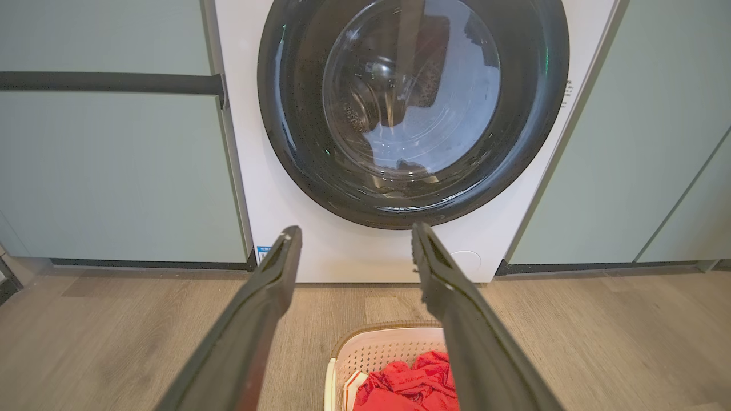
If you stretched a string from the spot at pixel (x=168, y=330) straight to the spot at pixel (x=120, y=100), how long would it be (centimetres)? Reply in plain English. As the crow flies, the spot at pixel (x=168, y=330) to the spot at pixel (x=120, y=100) is 47.5 cm.
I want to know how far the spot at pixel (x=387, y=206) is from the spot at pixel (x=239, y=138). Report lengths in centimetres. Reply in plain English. The Euclidean distance from the spot at pixel (x=387, y=206) to the spot at pixel (x=239, y=138) measures 29.4 cm.
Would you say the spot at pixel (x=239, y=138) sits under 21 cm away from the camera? No
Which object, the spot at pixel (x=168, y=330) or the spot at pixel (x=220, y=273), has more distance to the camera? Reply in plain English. Of the spot at pixel (x=168, y=330) and the spot at pixel (x=220, y=273), the one with the larger depth is the spot at pixel (x=220, y=273).
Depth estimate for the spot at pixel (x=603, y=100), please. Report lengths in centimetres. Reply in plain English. In this image, the depth of the spot at pixel (x=603, y=100) is roughly 51.0 cm.
